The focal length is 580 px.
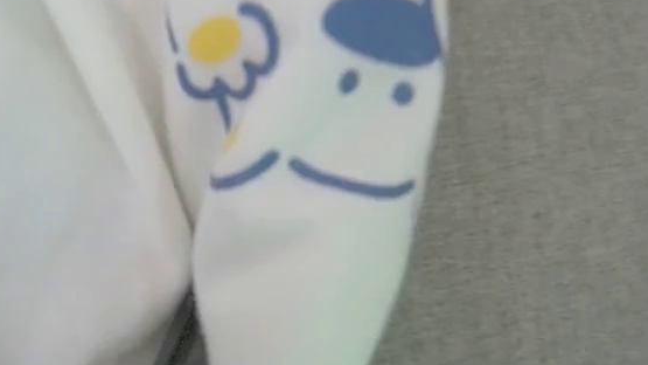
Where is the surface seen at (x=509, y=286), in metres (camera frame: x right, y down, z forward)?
(0.048, 0.027, 0.156)

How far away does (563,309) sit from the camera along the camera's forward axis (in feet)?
0.51

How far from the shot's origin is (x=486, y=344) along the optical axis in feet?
0.50

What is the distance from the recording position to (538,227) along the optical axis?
15.8 centimetres

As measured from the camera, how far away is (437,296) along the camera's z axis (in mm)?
152

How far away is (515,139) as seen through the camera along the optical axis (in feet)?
0.51

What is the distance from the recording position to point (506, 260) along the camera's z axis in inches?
6.18

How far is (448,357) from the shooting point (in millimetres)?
150

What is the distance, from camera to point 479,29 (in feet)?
0.53

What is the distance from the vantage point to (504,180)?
156mm
